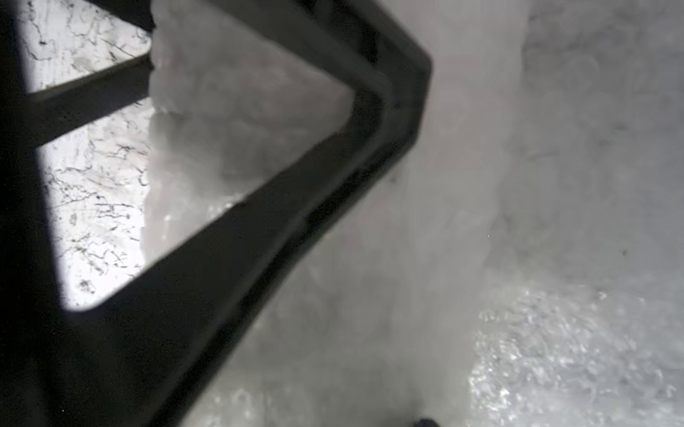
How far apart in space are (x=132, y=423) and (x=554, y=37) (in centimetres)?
15.3

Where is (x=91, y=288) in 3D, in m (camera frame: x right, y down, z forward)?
(-0.118, 0.033, 0.177)

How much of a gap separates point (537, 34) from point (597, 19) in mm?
16

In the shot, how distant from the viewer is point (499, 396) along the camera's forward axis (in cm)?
16.5

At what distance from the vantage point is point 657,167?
0.15 m

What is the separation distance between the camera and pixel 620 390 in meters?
0.16

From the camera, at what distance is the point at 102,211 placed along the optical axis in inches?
6.72

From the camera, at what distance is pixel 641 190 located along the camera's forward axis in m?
0.15

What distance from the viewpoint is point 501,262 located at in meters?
0.16

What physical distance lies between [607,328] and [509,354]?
0.03m

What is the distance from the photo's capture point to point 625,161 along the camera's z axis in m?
0.15

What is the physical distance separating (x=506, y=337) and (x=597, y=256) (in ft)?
0.12

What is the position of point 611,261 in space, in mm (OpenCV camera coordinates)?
(85, 15, 154)

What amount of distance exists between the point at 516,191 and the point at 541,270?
0.03 meters

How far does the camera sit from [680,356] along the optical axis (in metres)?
0.16

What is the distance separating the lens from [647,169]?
0.486 ft

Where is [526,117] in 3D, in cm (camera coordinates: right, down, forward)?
(5.8, -2.9, 14.8)
